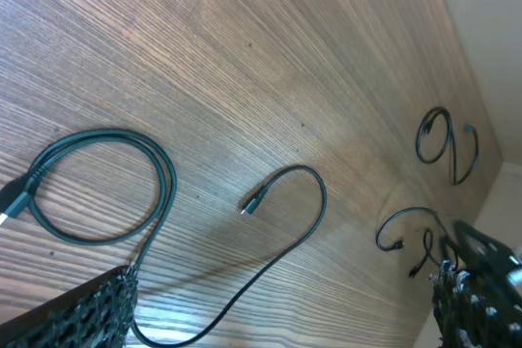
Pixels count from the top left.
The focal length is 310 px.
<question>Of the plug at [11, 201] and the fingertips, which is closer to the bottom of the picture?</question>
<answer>The fingertips.</answer>
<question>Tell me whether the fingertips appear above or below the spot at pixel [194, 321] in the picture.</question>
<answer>Above.</answer>
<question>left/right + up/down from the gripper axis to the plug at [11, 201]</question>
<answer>20.6 cm left / 4.6 cm down.</answer>
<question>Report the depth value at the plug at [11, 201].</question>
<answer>22.9 cm.</answer>
